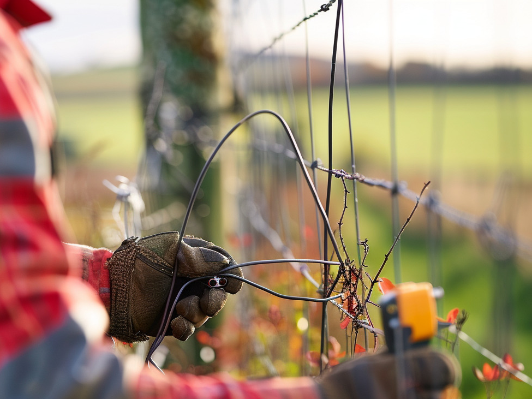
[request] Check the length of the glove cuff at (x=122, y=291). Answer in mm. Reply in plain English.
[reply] In the real world, the longest dimension of the glove cuff at (x=122, y=291) is about 100 mm.
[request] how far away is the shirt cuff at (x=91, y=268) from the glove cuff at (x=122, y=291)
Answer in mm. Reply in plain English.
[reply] The 3D distance between the glove cuff at (x=122, y=291) and the shirt cuff at (x=91, y=268) comes to 45 mm.
